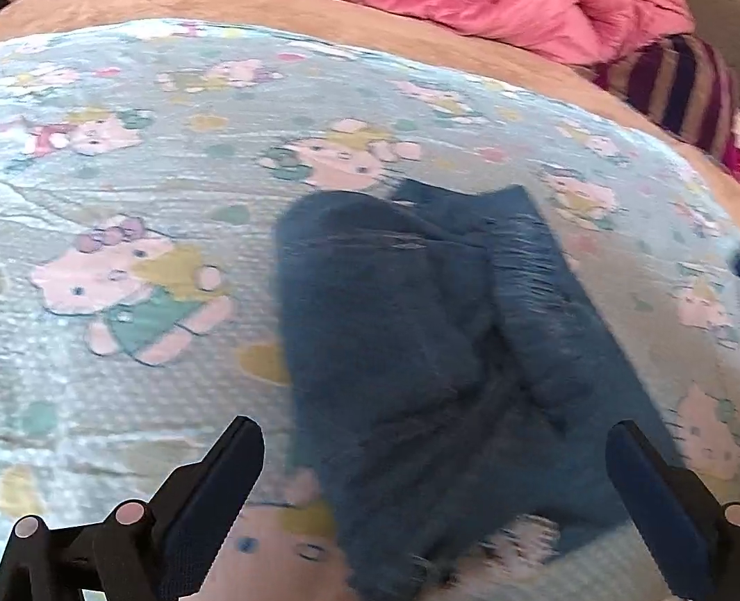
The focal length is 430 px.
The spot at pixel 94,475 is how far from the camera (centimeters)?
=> roughly 13.9cm
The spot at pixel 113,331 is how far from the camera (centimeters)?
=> roughly 18.4cm
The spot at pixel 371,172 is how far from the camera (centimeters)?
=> roughly 31.3cm
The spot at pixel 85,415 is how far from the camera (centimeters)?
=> roughly 15.4cm
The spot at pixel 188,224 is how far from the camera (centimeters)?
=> roughly 24.2cm
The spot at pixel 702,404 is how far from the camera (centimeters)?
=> roughly 22.3cm
